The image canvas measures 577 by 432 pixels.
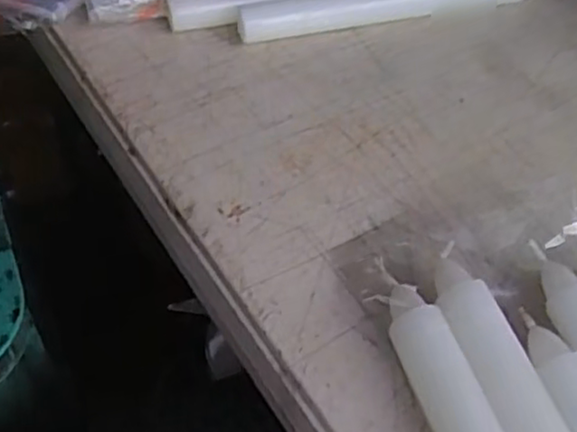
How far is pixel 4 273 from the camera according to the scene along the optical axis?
469 mm

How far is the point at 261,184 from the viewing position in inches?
13.35

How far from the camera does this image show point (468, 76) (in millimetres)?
403

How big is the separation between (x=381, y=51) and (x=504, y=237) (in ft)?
0.504

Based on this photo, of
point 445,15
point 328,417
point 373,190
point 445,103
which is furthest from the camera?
point 445,15

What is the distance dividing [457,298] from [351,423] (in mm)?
65

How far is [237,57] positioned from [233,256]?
0.140 meters

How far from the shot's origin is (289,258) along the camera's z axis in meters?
0.314

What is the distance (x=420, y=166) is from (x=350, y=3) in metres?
0.129

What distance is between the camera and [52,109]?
1187 millimetres

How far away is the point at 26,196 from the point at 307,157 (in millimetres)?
898

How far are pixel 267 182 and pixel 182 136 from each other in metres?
0.055

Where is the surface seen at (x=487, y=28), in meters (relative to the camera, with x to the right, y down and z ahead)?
(0.124, -0.117, 0.433)

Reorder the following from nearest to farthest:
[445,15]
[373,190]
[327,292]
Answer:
[327,292] < [373,190] < [445,15]

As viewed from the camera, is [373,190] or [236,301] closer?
[236,301]

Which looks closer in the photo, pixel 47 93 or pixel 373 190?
pixel 373 190

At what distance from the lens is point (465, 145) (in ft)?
1.196

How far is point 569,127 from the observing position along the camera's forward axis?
14.92 inches

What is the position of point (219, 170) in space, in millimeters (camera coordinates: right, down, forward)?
(-35, -23, 348)

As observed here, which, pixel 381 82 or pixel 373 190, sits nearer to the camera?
pixel 373 190

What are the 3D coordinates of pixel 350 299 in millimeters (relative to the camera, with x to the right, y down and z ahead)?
(27, 36, 298)

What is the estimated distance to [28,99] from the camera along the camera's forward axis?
118.4 cm

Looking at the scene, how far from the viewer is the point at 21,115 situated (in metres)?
1.186
